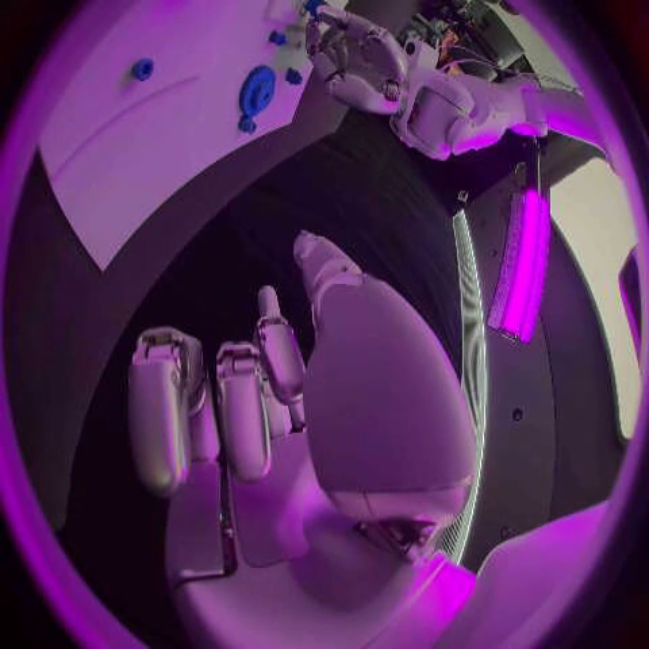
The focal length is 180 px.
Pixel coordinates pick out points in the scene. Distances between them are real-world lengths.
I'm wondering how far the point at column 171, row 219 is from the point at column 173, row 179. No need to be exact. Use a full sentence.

The straight-line distance between the point at column 173, row 179 and the point at column 171, row 219 is 6 cm.

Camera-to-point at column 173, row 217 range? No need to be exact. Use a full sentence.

The range from the camera to the point at column 173, row 217 is 19 cm.

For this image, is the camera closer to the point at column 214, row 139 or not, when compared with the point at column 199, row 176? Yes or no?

yes

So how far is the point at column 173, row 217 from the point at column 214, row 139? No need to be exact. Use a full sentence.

The segment joining the point at column 173, row 217 and the point at column 214, row 139 has a length of 10 cm.

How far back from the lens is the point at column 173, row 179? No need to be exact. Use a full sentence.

The scene depth at the point at column 173, row 179 is 15 cm.

